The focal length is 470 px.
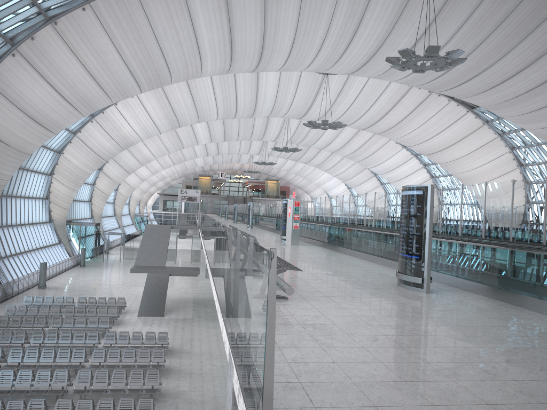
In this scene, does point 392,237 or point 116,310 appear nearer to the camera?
point 392,237

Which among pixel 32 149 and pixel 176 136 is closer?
pixel 32 149

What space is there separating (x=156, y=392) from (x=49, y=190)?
34.9m

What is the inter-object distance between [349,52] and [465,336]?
2868 centimetres

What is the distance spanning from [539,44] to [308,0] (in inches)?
584

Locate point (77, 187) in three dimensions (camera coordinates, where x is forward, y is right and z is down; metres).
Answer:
(47.43, -19.66, -1.79)

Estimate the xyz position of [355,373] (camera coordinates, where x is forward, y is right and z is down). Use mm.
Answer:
(3791, 656, 1353)

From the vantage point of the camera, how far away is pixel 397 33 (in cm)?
2923

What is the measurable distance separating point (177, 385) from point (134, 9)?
1871 cm

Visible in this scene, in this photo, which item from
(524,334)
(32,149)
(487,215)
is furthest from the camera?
(32,149)

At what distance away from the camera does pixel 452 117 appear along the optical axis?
47715 millimetres

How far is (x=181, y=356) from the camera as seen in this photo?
1984 cm

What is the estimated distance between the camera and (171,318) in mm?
26468

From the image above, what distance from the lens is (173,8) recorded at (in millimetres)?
25241

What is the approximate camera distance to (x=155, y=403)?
15.0 meters

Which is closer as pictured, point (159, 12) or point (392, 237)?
point (392, 237)

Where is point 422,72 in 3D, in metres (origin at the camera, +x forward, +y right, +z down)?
(25.65, 8.08, -7.16)

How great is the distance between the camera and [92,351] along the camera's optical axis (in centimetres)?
2002

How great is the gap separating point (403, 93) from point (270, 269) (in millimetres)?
46520

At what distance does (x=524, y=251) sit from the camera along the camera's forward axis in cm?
738

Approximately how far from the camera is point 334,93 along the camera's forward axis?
46.4 metres

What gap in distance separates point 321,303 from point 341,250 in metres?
9.52

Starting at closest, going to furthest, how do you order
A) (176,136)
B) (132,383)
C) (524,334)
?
(524,334)
(132,383)
(176,136)
